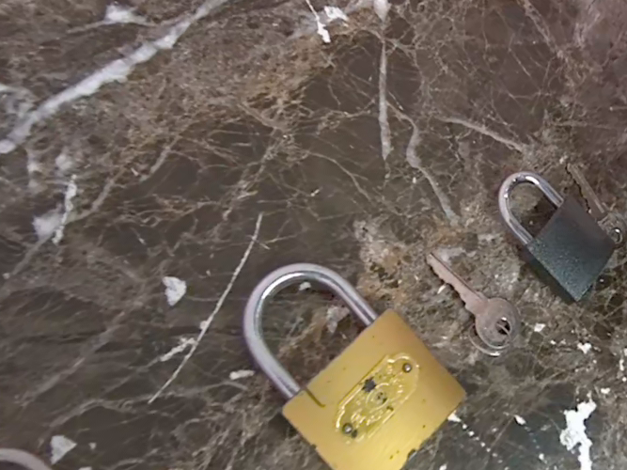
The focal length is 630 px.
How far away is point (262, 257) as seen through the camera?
233 millimetres

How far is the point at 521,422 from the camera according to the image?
0.725 feet

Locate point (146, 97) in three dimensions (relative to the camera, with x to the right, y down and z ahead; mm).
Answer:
(-50, -41, 245)

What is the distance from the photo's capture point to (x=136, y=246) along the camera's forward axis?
23.0 cm

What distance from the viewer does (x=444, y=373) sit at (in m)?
0.210

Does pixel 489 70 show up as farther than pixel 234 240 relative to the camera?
Yes

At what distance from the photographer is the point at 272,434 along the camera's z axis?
0.215 meters

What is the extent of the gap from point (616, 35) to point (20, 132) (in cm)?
23.2

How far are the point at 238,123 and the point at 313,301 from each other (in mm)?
64

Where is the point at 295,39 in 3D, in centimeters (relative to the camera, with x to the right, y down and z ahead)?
(-0.3, -6.7, 25.8)

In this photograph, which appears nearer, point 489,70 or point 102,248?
point 102,248

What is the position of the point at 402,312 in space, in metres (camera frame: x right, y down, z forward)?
(0.033, 0.026, 0.230)

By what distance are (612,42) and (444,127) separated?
3.82 inches

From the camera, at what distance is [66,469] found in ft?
0.688

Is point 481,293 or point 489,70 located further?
point 489,70

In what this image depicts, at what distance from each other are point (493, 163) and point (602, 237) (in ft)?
0.171

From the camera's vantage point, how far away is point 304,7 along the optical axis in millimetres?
262

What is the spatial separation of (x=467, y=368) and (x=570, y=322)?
0.047 metres

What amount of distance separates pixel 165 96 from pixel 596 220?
16.4 cm

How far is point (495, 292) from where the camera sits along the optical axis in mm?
235

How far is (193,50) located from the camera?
252 millimetres
